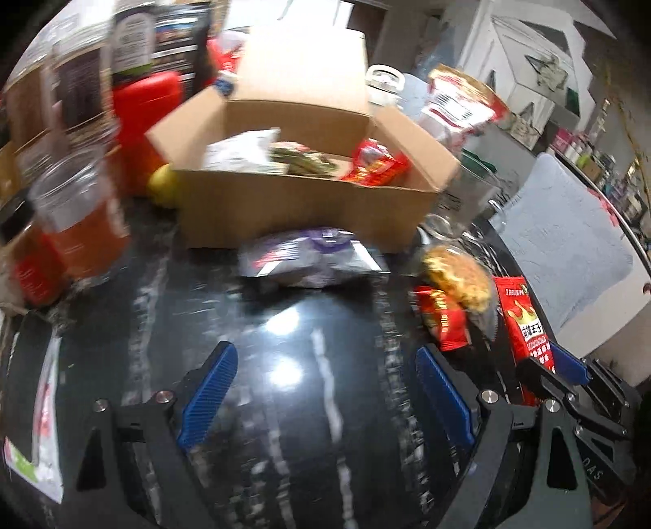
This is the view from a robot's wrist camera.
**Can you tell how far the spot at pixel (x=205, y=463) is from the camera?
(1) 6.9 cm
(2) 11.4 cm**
(2)

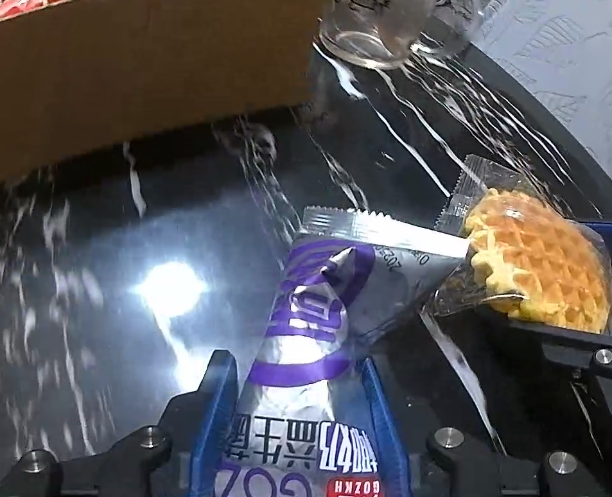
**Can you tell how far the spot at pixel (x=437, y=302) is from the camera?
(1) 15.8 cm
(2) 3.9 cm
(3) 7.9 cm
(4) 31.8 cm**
(1)

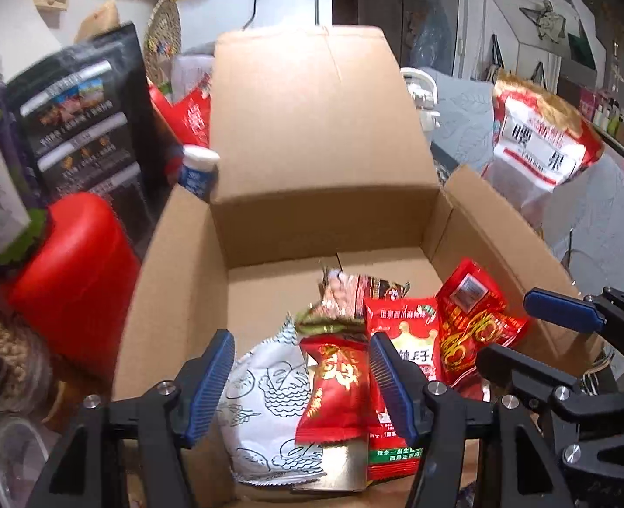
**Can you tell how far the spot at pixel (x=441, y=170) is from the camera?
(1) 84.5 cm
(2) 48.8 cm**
(2)

